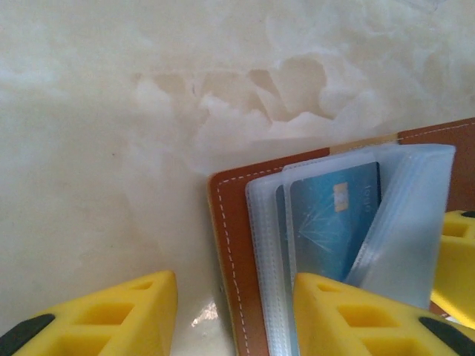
Q1. Does the blue credit card at (335, 204) lie closer than 0.02 metres to the tips of the claw?
A1. No.

